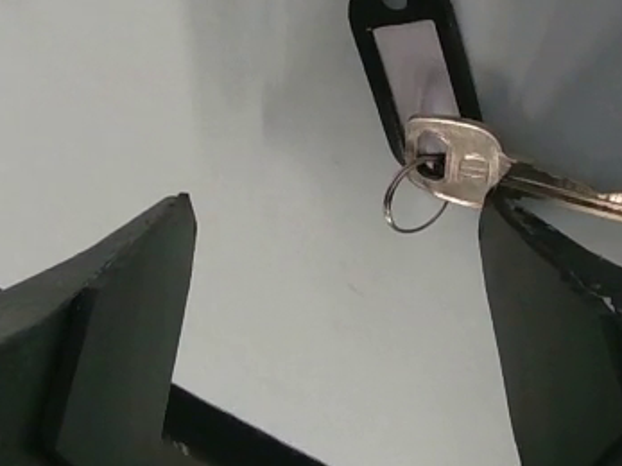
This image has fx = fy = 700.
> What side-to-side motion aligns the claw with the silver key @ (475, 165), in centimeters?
right: 2.8 centimeters
